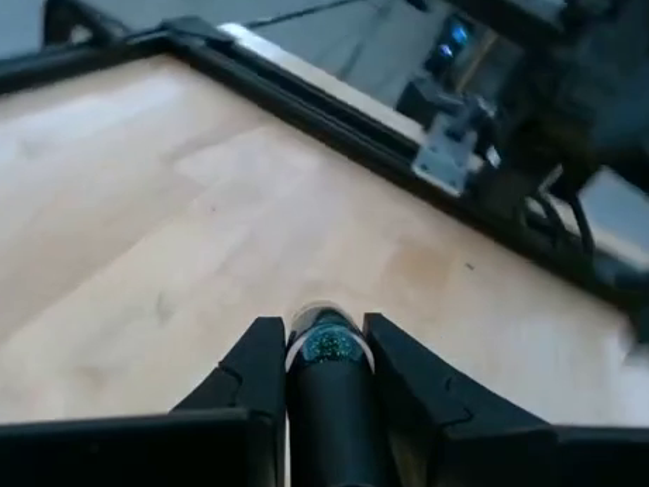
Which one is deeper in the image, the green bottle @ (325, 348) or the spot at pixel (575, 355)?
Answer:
spot at pixel (575, 355)
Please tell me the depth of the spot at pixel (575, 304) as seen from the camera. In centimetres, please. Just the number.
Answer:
41.1
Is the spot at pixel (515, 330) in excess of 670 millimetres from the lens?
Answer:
no
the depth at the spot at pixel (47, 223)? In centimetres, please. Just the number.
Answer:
24.4
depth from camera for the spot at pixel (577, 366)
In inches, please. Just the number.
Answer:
13.6
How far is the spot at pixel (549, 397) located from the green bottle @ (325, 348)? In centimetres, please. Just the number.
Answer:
27.6
